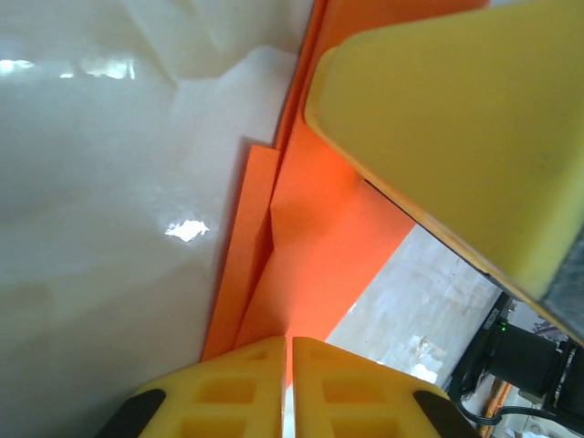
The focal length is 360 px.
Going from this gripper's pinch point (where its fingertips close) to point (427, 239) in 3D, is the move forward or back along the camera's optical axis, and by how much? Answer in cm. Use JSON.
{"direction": "forward", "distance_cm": 6.9}

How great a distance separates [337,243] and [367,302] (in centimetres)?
4.2

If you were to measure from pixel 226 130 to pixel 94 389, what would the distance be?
0.049 m

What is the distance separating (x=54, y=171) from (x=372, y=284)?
11.0 centimetres

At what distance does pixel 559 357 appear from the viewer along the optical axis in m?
0.348

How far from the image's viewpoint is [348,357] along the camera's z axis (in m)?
0.077

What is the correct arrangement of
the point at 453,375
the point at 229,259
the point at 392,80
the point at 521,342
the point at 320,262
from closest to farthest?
1. the point at 392,80
2. the point at 229,259
3. the point at 320,262
4. the point at 453,375
5. the point at 521,342

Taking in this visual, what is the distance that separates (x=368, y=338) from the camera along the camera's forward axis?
14.5 centimetres

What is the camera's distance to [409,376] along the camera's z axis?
69mm

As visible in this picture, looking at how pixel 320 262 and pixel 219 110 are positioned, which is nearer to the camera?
pixel 219 110

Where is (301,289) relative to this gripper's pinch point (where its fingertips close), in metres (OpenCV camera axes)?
(0.003, -0.016, 0.003)

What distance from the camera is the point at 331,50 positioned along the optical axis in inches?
2.57

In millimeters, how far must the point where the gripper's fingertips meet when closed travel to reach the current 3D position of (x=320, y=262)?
25

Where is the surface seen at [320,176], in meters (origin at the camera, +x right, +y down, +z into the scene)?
(0.008, -0.011, 0.086)

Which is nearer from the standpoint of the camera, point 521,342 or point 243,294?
point 243,294

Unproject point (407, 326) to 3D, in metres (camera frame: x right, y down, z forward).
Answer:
(0.061, 0.053, 0.181)

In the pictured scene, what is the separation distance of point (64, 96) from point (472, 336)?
41.2 cm

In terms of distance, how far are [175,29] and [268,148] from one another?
2.7 centimetres

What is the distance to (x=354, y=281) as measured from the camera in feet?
0.388

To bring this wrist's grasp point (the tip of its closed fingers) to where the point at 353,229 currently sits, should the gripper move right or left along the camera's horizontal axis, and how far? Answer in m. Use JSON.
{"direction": "right", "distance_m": 0.019}

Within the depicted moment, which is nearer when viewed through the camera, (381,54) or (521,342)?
(381,54)

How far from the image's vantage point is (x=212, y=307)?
74 mm

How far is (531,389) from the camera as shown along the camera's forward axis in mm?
361

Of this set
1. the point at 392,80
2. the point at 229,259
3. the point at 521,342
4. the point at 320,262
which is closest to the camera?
the point at 392,80

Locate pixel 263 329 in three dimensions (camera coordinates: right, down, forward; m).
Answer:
(-0.006, 0.027, 0.089)

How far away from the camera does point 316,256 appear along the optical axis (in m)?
0.096

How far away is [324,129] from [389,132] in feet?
0.044
